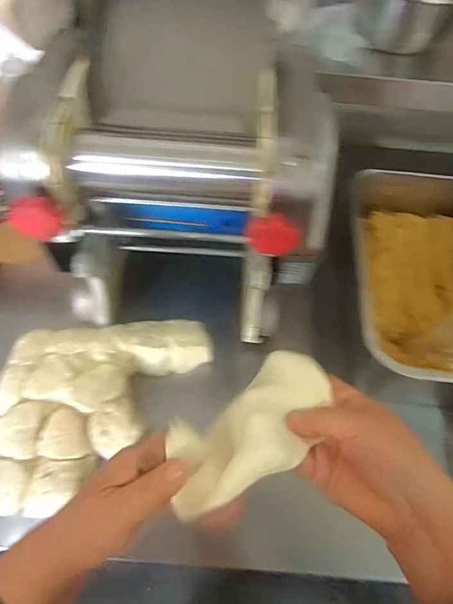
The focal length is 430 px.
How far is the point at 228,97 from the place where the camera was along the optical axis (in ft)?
1.48

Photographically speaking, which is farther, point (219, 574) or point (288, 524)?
point (219, 574)

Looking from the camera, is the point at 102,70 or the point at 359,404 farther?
the point at 102,70

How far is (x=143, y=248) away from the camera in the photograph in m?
0.59

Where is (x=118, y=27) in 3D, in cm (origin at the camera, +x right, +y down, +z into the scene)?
(-11.8, -29.8, 44.3)

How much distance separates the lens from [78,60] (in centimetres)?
41.2

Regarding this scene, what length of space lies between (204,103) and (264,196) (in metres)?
0.15

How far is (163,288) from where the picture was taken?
71.5 cm

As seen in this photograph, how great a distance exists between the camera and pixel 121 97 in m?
0.45

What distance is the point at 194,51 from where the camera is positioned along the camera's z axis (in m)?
0.45

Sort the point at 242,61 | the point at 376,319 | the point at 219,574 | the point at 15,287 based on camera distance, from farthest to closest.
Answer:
the point at 219,574
the point at 15,287
the point at 376,319
the point at 242,61

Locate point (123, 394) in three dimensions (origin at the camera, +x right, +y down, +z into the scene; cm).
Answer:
(-13.5, 12.0, 56.8)

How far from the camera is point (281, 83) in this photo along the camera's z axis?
0.41 m

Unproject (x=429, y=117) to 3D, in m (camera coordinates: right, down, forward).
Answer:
(0.460, -0.420, 0.936)

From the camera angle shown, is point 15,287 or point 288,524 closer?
point 15,287

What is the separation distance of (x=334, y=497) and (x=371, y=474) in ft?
0.14

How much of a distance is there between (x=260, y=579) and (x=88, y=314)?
0.82m

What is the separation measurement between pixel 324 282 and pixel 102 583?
3.204ft

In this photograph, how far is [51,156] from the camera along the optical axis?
14.32 inches

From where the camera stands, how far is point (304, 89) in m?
0.40

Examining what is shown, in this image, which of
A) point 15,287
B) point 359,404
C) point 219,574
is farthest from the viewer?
point 219,574

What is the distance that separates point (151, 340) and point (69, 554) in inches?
12.77

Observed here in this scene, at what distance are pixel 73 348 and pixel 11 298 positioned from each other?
0.607ft
